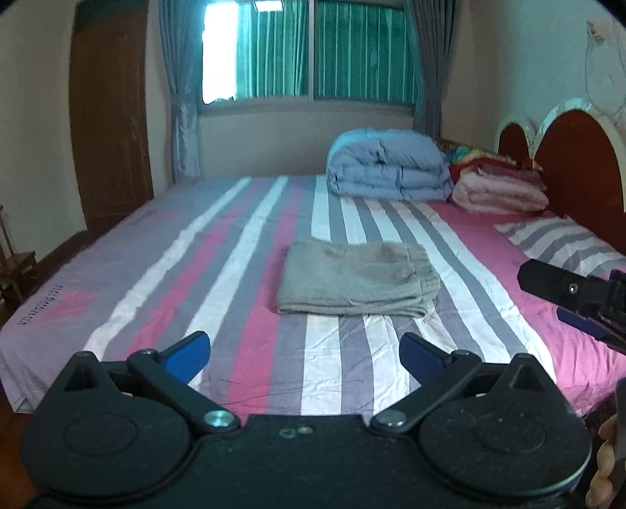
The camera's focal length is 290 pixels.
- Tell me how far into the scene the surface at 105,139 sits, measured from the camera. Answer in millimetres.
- approximately 1606 millimetres
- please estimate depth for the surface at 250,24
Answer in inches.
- approximately 61.9 inches
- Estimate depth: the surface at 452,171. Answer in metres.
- approximately 1.072 metres
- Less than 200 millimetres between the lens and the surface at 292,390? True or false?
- false
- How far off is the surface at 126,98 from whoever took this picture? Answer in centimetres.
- approximately 147.2 centimetres
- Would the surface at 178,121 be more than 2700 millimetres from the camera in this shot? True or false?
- false
